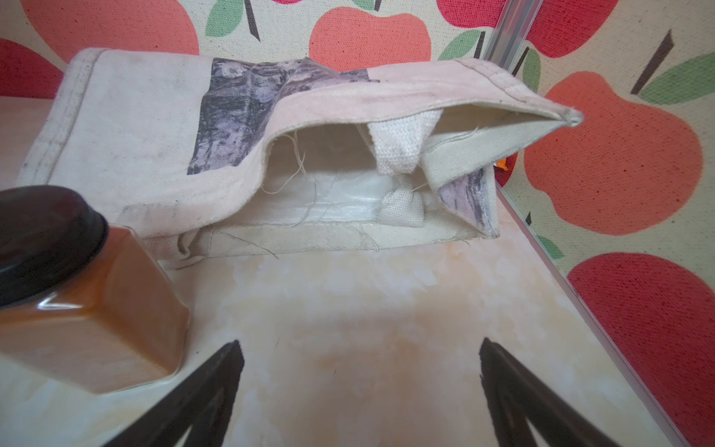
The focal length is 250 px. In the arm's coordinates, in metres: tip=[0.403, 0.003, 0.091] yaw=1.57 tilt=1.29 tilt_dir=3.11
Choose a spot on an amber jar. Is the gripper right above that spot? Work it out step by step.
Amber jar: pixel (89, 302)
Spot straight below the gripper: (345, 411)
Gap right in the image ~ -0.103 m
Gap up in the image ~ 0.012 m
Image right, in the arm's axes = (cos(yaw), sin(yaw)) = (cos(1.57), sin(1.57)) = (0.001, 1.000)
Image up, in the arm's axes = (-sin(yaw), cos(yaw)) = (-1.000, 0.001)
Move = gap right * image right + gap up * image up = -0.103 * (0.001, 1.000) + 0.012 * (-1.000, 0.001) = (-0.012, -0.103) m
Goal = tip + move = (0.403, 0.003) + (-0.012, -0.103) = (0.391, -0.100) m
Length of the move = sqrt((-0.012)**2 + (-0.103)**2) = 0.104 m
Lined up (within 0.02 m)? 0.104 >= 0.02, so no
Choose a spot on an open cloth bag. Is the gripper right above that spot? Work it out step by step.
Open cloth bag: pixel (155, 117)
Spot straight below the gripper: (345, 411)
Gap right in the image ~ -0.179 m
Gap up in the image ~ 0.175 m
Image right, in the arm's axes = (cos(yaw), sin(yaw)) = (cos(1.57), sin(1.57)) = (0.001, 1.000)
Image up, in the arm's axes = (-sin(yaw), cos(yaw)) = (-1.000, 0.001)
Move = gap right * image right + gap up * image up = -0.179 * (0.001, 1.000) + 0.175 * (-1.000, 0.001) = (-0.175, -0.179) m
Goal = tip + move = (0.403, 0.003) + (-0.175, -0.179) = (0.228, -0.176) m
Length of the move = sqrt((-0.175)**2 + (-0.179)**2) = 0.250 m
Lined up (within 0.02 m)? 0.250 >= 0.02, so no
